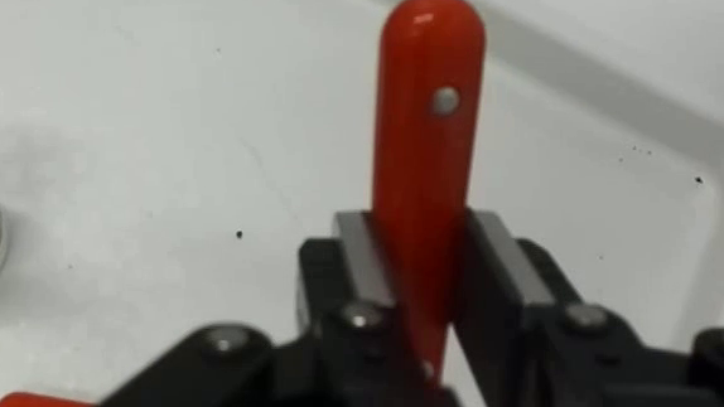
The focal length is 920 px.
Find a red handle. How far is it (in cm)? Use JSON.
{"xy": [429, 59], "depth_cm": 15.2}
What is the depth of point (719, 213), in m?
0.350
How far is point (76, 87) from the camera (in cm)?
34.7
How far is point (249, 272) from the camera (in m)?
0.326
